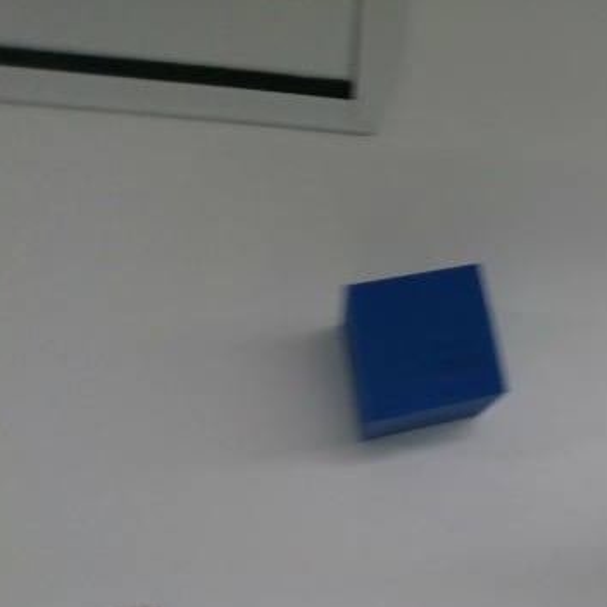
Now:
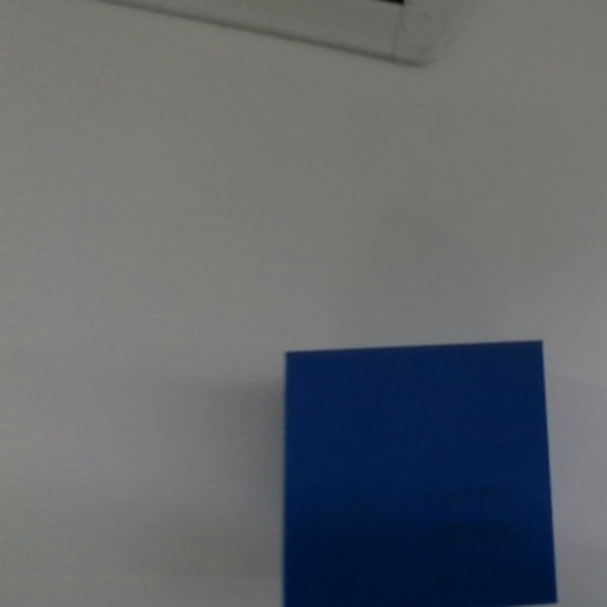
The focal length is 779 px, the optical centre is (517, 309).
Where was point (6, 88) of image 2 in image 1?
[137, 153]
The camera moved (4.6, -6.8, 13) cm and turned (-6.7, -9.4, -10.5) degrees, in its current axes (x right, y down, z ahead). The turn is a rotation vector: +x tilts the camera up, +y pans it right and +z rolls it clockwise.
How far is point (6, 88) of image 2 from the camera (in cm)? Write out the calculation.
Match in image 1: (137, 153)
Lens distortion: small
Corrected for the turn = (137, 153) rotated by (6.7, 9.4, 10.5) degrees = (315, 14)
Parallax in x = 315 − 6 = 309 px
Pixels from centre = 315 − 517 = -202 px
Depth = (focal length × move right − pixels from centre × move ahead) ÷ parallax = (779 × 4.6 − (-202) × 13) ÷ 309 = (3583.4 − (-2626)) ÷ 309 = 6209.4 ÷ 309 = 20.1 cm
